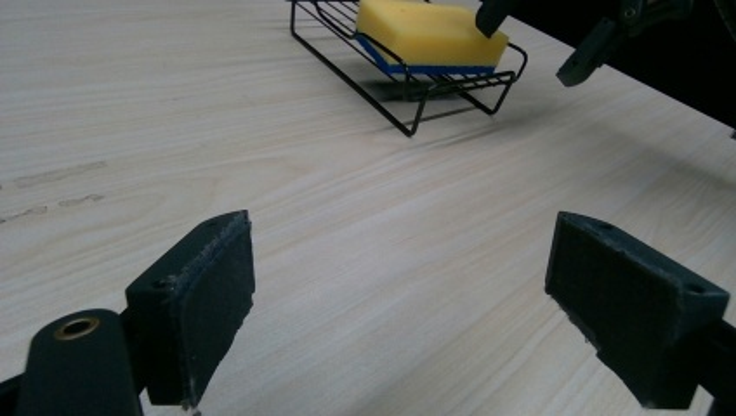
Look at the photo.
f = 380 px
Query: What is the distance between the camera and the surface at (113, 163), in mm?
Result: approximately 214 millimeters
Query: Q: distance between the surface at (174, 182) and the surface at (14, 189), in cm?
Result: approximately 7.3 centimeters
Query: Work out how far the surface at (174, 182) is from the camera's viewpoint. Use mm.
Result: approximately 213 millimeters
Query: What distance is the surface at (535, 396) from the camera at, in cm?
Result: approximately 16.8 centimeters
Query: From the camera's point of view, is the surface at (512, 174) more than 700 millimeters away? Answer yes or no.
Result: no
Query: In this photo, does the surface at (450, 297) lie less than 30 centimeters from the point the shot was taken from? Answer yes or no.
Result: yes
